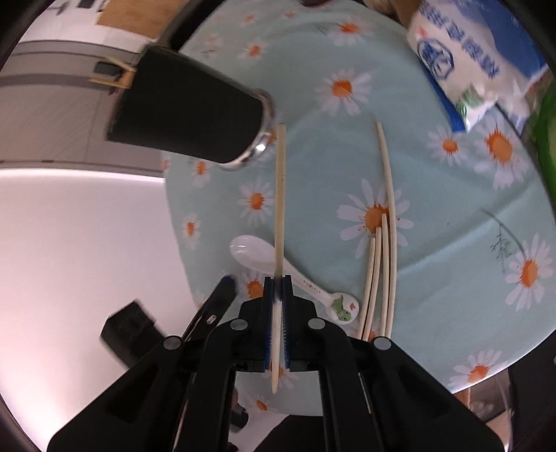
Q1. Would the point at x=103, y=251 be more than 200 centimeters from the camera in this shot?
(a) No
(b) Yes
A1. (a) No

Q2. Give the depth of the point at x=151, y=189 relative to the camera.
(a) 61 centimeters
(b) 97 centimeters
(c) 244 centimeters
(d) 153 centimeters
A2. (d) 153 centimeters

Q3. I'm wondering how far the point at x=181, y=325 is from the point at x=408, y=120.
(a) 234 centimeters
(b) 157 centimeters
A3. (b) 157 centimeters

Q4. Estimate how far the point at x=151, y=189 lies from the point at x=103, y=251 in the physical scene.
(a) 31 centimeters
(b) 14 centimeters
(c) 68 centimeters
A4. (c) 68 centimeters

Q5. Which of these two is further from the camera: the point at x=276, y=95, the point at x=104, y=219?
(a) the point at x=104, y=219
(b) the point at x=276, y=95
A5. (a) the point at x=104, y=219

